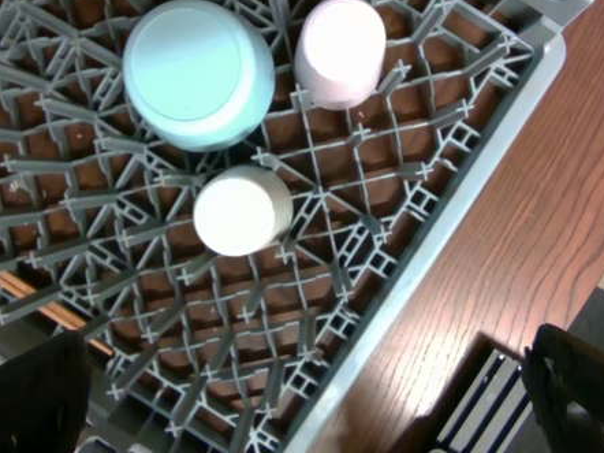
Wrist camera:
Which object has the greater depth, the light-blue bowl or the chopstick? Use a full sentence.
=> Seen from the camera, of the light-blue bowl and the chopstick the further one is the chopstick.
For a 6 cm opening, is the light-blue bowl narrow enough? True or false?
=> false
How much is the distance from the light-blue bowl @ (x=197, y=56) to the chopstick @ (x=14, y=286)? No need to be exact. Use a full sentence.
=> The segment joining the light-blue bowl @ (x=197, y=56) and the chopstick @ (x=14, y=286) has a length of 28 cm.
